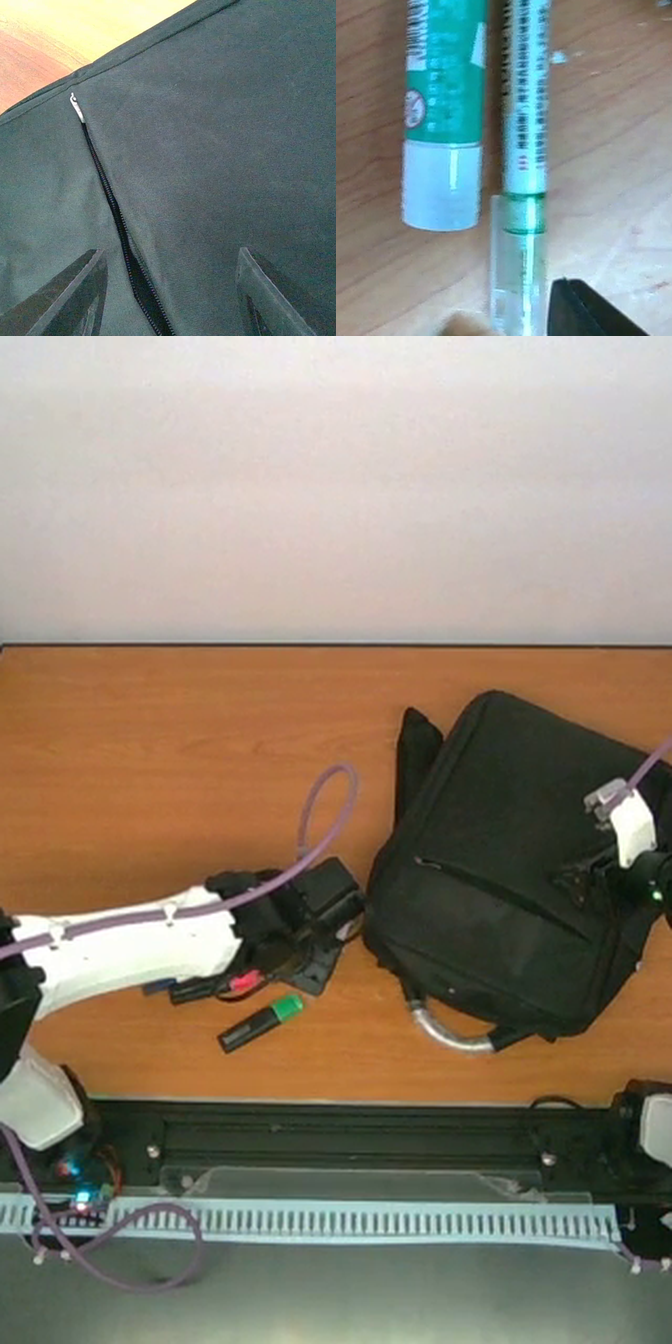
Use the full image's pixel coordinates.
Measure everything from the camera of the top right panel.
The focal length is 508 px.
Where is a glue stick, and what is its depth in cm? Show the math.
Pixel: (445, 93)
Edges: (406, 56), (484, 58)
Span in the image = √((484 − 406)² + (58 − 56)²) = 78 px
True span ≈ 1.9 cm
Depth = focal length × true span / span in the image = 508 × 1.9 / 78 = 12.4 cm
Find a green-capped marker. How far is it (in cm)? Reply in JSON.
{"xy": [525, 75], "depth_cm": 12.7}
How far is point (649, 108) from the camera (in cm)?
13.7
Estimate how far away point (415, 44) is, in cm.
12.4
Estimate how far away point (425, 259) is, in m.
0.144
